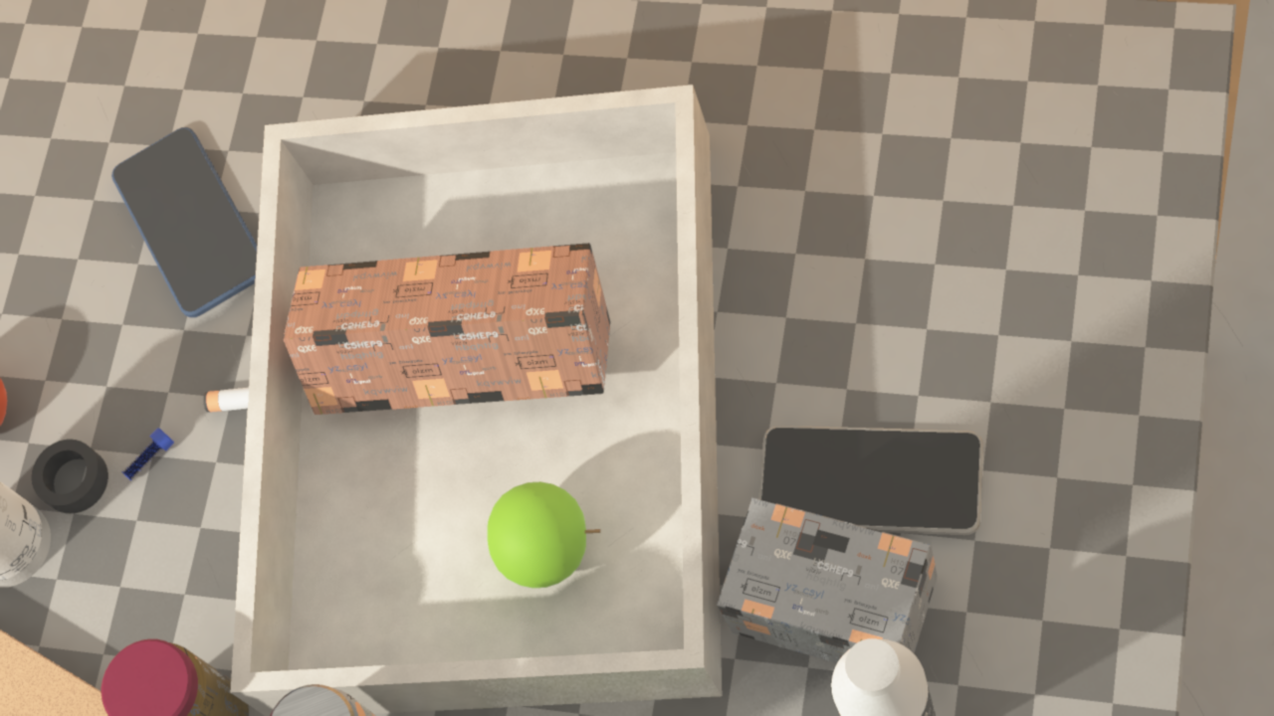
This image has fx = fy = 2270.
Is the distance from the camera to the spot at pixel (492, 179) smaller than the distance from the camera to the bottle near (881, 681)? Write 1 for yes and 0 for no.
0
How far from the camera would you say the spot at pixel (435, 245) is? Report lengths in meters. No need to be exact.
1.6 metres
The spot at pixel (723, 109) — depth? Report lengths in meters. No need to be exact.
1.6 metres
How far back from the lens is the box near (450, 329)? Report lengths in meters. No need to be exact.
1.5 metres
